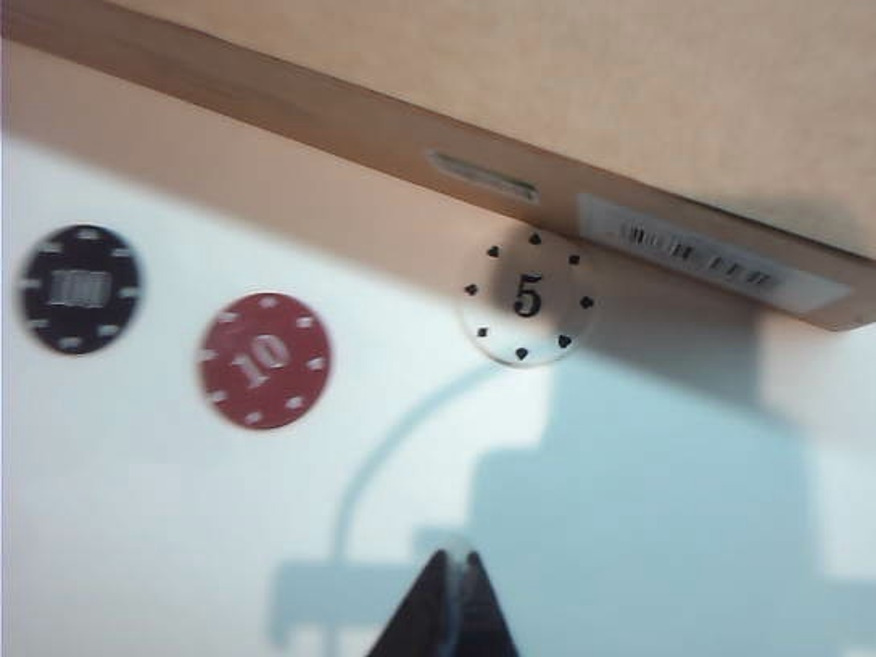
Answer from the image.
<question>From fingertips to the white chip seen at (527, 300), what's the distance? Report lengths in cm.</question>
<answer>11</answer>
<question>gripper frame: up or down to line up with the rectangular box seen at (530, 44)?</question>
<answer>up</answer>
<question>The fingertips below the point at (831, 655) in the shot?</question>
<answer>no</answer>
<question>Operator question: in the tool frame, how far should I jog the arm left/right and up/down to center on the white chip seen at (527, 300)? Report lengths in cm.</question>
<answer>1 right / 3 down</answer>
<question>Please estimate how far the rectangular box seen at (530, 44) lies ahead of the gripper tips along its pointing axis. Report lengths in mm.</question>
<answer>82</answer>
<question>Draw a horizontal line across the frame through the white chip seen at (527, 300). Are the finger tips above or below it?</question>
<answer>below</answer>
